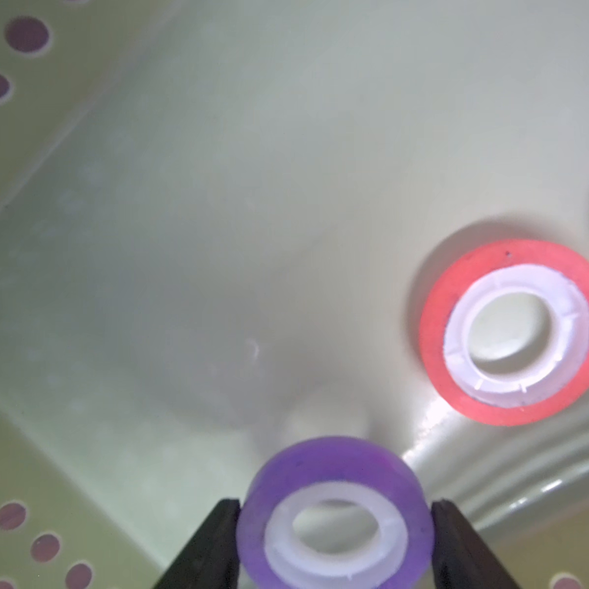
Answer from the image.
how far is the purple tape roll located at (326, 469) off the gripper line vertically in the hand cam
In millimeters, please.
22 millimeters up
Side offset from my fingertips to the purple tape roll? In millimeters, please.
3 millimeters left
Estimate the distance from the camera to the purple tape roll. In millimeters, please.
Approx. 80 millimeters
